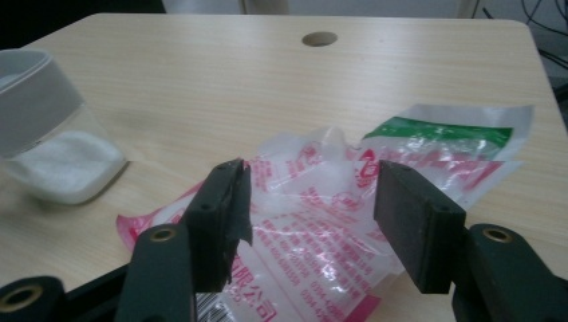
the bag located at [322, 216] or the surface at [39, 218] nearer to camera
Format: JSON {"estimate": "bag located at [322, 216]"}
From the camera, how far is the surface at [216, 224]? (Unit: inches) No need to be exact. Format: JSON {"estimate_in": 3}
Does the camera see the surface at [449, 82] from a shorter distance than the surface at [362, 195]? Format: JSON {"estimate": false}
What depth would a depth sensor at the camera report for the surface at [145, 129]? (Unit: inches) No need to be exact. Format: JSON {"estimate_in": 12}
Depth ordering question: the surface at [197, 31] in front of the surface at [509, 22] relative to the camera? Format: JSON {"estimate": false}
